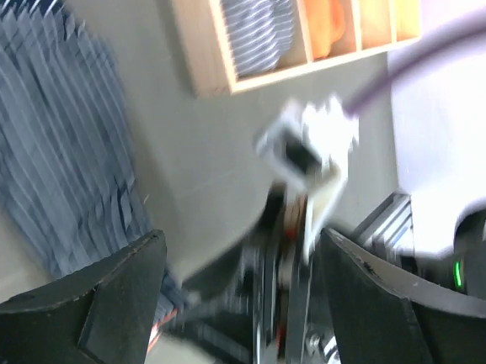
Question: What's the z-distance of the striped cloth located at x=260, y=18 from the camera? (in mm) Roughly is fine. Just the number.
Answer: 273

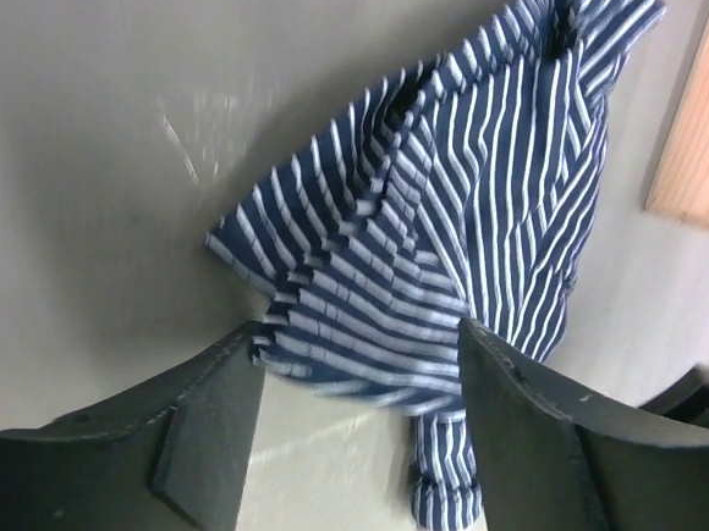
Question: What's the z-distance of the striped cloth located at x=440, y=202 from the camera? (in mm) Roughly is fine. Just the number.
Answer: 164

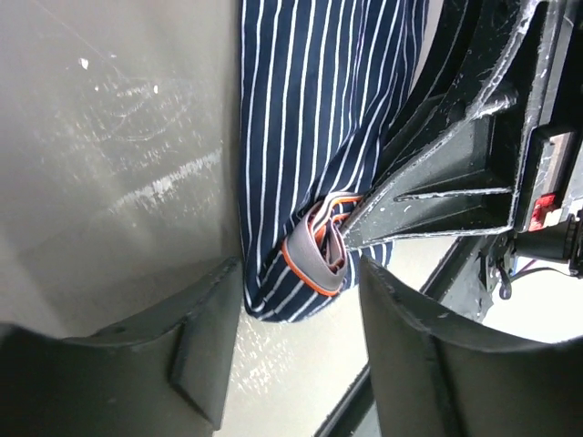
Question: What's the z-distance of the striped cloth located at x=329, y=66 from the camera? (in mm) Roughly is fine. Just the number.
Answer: 142

